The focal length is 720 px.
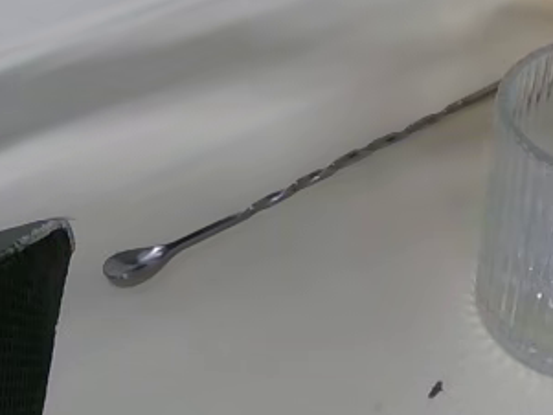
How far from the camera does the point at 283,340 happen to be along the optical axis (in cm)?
26.8

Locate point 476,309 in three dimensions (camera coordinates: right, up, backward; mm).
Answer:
(73, -37, -270)

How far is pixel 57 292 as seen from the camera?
0.097 metres

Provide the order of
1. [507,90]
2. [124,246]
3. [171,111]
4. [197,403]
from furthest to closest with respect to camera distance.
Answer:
[171,111] > [124,246] > [197,403] > [507,90]

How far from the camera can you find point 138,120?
364 mm

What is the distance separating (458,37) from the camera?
1.259 ft

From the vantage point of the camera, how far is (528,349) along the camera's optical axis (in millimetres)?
249

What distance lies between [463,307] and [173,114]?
17.5 cm

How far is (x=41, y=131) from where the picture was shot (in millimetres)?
365

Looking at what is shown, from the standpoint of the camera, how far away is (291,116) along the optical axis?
35.5 cm

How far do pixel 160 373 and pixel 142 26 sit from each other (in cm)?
23.8

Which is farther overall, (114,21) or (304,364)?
(114,21)

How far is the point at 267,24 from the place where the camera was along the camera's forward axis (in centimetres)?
41.3

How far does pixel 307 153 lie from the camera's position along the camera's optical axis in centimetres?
33.6

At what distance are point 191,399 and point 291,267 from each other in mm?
67

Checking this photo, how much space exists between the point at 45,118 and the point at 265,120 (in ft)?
0.385

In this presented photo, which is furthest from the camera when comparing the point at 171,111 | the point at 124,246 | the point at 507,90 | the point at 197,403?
the point at 171,111

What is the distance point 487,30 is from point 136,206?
20.8 cm

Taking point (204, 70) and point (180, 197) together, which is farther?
point (204, 70)

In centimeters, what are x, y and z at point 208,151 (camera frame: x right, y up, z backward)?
(-3.3, 2.7, -34.2)

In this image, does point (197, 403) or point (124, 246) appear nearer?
point (197, 403)

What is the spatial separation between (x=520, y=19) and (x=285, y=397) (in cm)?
25.1

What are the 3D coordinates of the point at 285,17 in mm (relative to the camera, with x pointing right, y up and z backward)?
(5, 110, -415)
